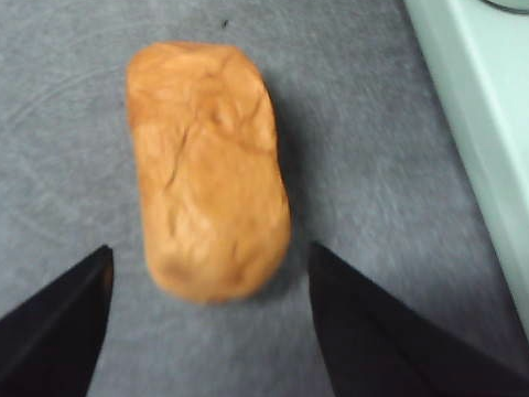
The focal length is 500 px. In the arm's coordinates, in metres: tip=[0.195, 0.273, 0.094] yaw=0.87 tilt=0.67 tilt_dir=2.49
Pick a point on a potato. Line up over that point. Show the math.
Potato: pixel (207, 168)
Where the gripper would land: (214, 266)
Offset right in the image ~ -0.002 m
Offset up in the image ~ 0.029 m
Image right, in the arm's axes = (cos(yaw), sin(yaw)) = (cos(0.87), sin(0.87)) = (0.645, 0.764)
Image up, in the arm's axes = (-sin(yaw), cos(yaw)) = (-0.764, 0.645)
Move = offset right * image right + offset up * image up = -0.002 * (0.645, 0.764) + 0.029 * (-0.764, 0.645) = (-0.023, 0.017) m
New position = tip + move = (0.195, 0.273) + (-0.023, 0.017) = (0.172, 0.290) m
Distance to move = sqrt((-0.023)**2 + 0.017**2) = 0.029 m
Lined up to begin with (within 0.02 m)? 0.029 >= 0.02, so no
